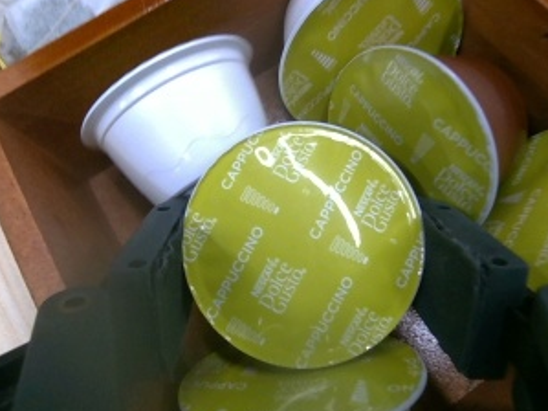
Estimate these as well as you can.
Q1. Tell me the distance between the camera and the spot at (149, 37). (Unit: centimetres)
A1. Approximately 10.3 cm

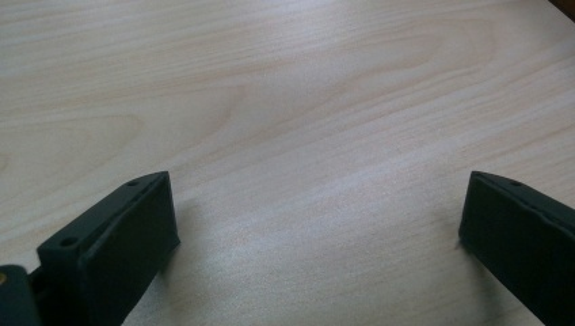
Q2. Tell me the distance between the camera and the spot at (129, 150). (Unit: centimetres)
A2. Approximately 14.2 cm

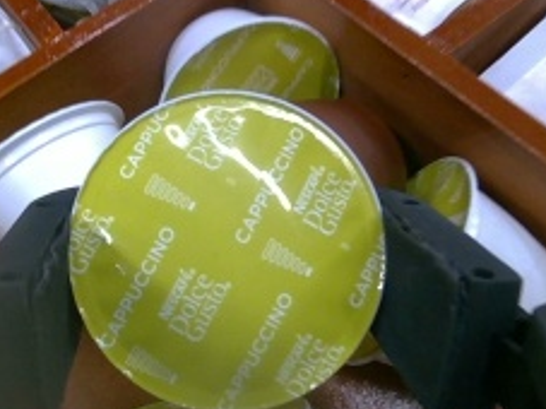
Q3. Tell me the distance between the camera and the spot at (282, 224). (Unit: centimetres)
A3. Approximately 8.4 cm

